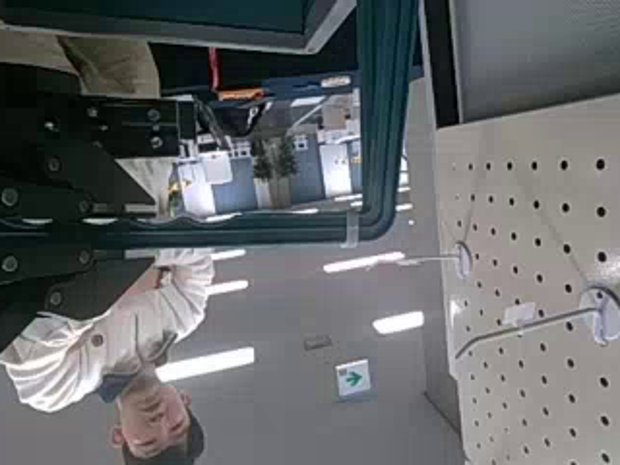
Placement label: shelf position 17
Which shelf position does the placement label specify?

The placement label specifies shelf position 17.

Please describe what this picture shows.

The picture is an upside-down view of an indoor space in which a person in a light-coloured top stands near dark equipment with a teal frame, with a perforated board fitted with hooks on the right.

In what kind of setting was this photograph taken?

An indoor workspace with ceiling lights.

How long would a straight line from the pale sleeve at (49, 376) to the spot at (547, 388) be?

0.91 m.

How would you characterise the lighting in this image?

Artificial light from bright ceiling fixtures.

